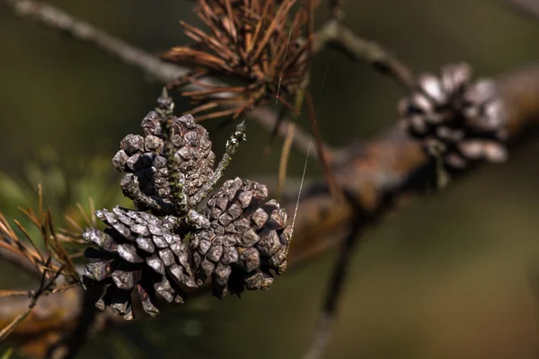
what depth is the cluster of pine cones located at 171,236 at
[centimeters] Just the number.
25.4
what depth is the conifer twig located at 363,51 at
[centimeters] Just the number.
35.1
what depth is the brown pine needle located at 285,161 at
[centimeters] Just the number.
32.8
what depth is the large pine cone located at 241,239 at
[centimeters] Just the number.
25.6
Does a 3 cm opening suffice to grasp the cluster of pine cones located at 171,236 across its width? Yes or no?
No.
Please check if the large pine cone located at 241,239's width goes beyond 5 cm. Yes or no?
No.
